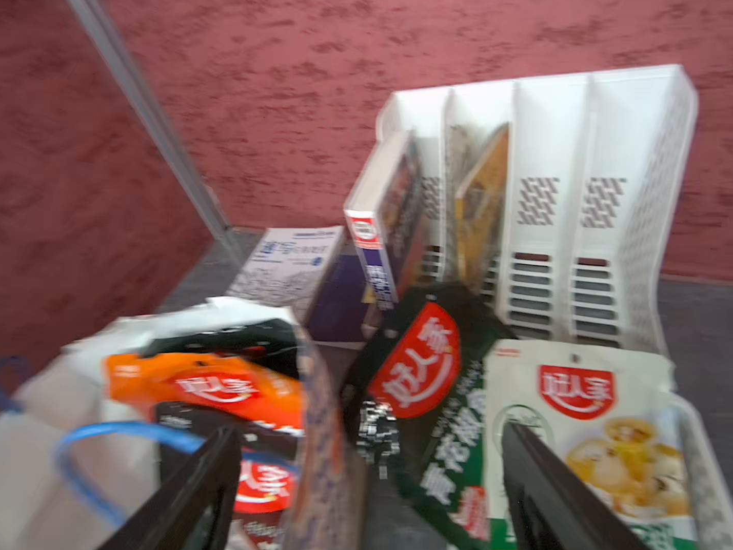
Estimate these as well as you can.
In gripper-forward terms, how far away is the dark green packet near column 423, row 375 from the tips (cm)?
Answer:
~16.8 centimetres
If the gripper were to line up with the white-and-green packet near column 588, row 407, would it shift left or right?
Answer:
right
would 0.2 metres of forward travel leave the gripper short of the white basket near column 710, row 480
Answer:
no
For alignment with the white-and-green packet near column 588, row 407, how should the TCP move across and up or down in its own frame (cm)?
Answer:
19.9 centimetres to the right / 17.1 centimetres down
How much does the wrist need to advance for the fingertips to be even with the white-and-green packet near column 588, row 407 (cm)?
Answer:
~15.9 centimetres
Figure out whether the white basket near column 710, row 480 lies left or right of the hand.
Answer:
right
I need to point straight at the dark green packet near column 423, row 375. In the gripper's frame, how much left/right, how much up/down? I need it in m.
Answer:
0.050 metres to the right / 0.144 metres down
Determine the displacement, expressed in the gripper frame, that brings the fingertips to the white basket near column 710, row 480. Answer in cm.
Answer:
28.4 centimetres to the right / 20.0 centimetres down / 11.5 centimetres forward
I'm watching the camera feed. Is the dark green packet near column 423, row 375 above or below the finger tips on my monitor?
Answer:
above
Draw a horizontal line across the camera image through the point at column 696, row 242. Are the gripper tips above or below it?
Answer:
below
